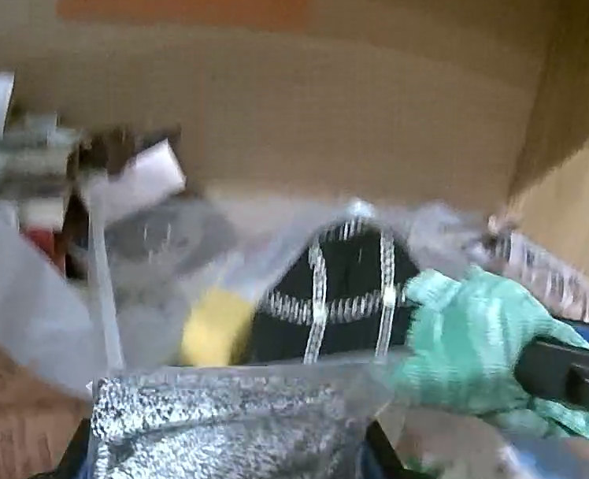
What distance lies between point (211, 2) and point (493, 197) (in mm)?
410

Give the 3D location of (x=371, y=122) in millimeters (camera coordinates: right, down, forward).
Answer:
(77, -116, 468)

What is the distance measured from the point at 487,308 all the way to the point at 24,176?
0.245 meters

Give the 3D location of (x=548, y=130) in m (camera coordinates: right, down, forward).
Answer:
(0.309, -0.140, 0.521)

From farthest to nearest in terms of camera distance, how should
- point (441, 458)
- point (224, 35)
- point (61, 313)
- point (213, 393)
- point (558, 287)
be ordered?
point (558, 287) → point (224, 35) → point (61, 313) → point (441, 458) → point (213, 393)

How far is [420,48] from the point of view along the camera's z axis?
1.474 feet

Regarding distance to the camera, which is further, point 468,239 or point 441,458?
point 468,239

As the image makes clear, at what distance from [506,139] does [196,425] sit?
1.816 ft

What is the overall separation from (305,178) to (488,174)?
0.247 metres

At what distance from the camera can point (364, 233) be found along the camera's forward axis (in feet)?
0.937

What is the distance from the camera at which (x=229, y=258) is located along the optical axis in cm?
36.2

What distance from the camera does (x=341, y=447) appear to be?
10.9 centimetres

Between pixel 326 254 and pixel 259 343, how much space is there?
6.4cm

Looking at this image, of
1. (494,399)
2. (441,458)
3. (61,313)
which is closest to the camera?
(494,399)

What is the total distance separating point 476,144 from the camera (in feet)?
1.749

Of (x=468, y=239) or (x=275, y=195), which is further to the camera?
(x=468, y=239)

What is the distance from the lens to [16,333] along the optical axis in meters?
0.245

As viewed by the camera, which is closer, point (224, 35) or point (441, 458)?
point (441, 458)

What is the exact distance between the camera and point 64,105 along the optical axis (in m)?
0.345

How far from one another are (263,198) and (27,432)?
12.03 inches

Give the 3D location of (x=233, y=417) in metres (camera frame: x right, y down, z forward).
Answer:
(-0.013, 0.040, 0.104)

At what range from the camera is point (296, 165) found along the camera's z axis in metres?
0.457

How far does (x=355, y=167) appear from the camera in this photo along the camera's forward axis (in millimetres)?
485
